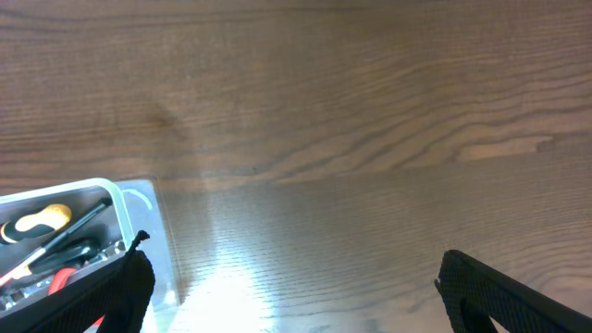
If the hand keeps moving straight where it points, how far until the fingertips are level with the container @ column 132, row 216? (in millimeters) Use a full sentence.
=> The approach depth from the fingertips to the container @ column 132, row 216 is about 220 millimeters.
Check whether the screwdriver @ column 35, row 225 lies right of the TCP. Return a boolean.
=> False
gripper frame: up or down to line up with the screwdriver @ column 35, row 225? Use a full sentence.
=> In gripper coordinates, pointing straight at the screwdriver @ column 35, row 225 requires the gripper to move down.
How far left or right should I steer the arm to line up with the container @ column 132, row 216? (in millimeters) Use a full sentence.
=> The lateral offset of the container @ column 132, row 216 from the gripper fingertips is 190 millimeters to the left.
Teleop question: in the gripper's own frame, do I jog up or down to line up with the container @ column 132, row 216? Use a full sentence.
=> In the tool frame, pointing straight at the container @ column 132, row 216 requires the gripper to move down.
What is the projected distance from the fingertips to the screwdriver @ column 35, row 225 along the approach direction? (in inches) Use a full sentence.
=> The forward offset of the screwdriver @ column 35, row 225 from the gripper's fingertips along the approach axis is 7.3 inches.
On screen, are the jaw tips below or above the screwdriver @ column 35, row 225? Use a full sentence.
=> The jaw tips appear below the screwdriver @ column 35, row 225 in the image.
